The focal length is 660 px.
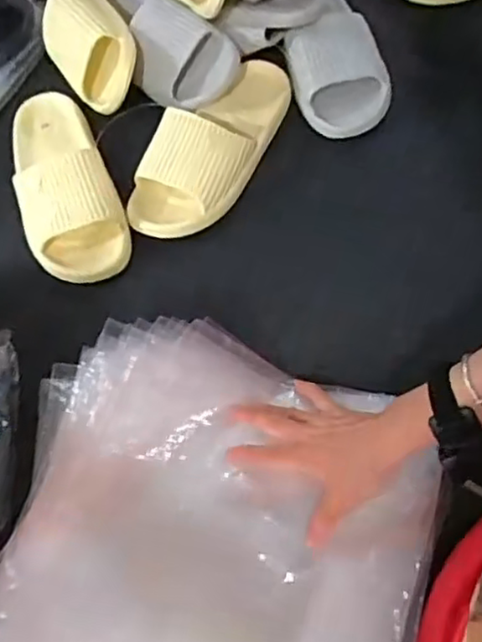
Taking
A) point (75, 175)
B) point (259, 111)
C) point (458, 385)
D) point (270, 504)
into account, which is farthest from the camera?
point (259, 111)

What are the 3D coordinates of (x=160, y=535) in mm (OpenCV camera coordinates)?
(-67, 179, 545)

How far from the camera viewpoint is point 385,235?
78.2 cm

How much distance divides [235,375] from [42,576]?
9.13 inches

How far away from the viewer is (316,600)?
20.25 inches

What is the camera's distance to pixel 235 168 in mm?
748

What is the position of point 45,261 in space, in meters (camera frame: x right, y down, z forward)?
(-0.213, -0.064, 0.739)

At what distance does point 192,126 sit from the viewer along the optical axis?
0.735 m

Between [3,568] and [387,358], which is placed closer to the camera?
[3,568]

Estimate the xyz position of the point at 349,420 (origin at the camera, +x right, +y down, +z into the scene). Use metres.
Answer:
(0.093, 0.086, 0.560)

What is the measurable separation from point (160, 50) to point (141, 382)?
1.414 feet

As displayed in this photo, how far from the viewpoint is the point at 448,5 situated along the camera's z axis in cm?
86.4

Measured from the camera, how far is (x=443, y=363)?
29.80 inches

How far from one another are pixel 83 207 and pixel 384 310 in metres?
0.355

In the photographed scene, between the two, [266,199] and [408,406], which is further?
[266,199]

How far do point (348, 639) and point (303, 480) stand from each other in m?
0.129

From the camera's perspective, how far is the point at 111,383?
56.7 cm

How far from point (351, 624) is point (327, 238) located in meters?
0.430

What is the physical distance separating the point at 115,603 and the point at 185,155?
46.0cm

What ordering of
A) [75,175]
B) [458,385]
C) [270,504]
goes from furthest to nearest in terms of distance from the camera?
[75,175], [270,504], [458,385]

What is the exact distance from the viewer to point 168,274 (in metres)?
0.740

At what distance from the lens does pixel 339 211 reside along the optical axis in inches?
30.63

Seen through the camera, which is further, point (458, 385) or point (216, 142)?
point (216, 142)
